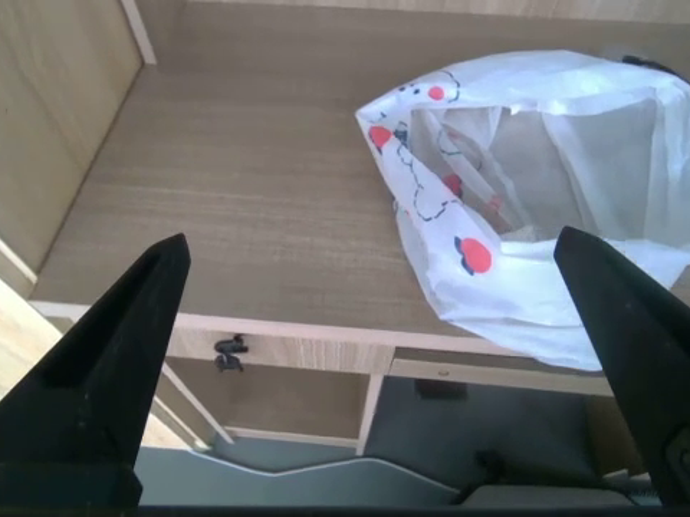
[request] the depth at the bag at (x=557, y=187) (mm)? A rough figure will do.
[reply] About 462 millimeters
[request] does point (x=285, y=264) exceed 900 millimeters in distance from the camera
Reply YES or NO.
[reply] NO
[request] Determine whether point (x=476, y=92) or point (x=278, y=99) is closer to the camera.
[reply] Point (x=476, y=92)
